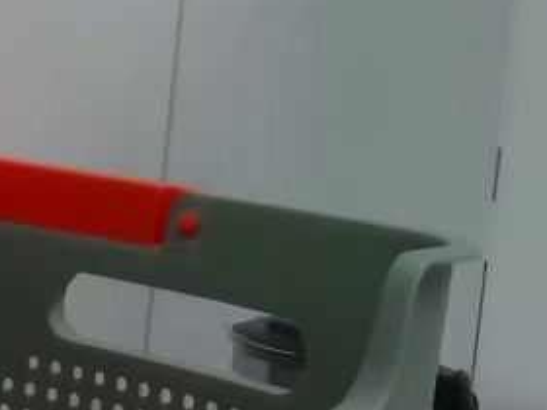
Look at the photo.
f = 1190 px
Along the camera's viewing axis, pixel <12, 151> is 54.2 centimetres out.
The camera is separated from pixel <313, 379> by 39.6 centimetres.
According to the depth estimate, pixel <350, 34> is 76.3 centimetres from the camera.
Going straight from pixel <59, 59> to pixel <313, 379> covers 23.5 centimetres.
